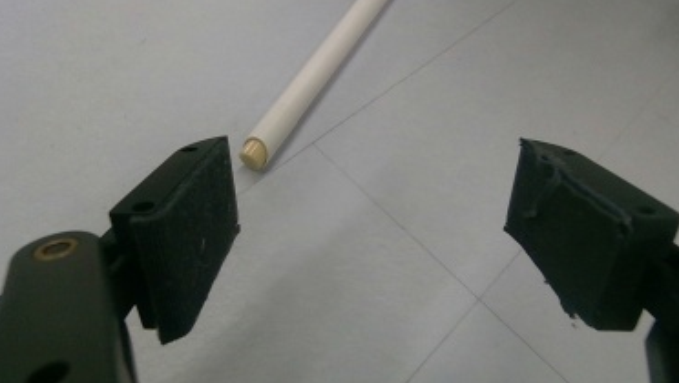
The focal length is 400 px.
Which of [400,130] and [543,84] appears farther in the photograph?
[543,84]

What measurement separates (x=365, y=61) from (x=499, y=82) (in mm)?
68

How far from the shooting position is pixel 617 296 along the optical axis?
0.241 ft

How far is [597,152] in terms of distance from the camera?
7.13 inches

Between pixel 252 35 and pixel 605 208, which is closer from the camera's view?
pixel 605 208

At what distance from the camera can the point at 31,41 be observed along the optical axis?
0.622 ft

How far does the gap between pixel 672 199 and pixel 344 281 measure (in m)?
0.15

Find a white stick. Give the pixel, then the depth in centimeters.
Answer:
[320,75], 18.3 centimeters

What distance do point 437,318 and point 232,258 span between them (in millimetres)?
77

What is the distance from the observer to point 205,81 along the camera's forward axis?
0.18m

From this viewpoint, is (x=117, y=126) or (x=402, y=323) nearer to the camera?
(x=402, y=323)

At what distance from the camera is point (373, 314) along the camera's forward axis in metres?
0.14

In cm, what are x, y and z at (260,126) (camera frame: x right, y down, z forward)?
(-3.2, -2.6, 16.2)

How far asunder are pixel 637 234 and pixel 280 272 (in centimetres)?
10.7

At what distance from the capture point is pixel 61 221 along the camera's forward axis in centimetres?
14.6

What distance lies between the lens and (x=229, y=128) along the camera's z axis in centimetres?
17.3

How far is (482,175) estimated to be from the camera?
170 millimetres

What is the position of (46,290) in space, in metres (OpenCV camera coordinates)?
(-0.047, 0.016, 0.063)
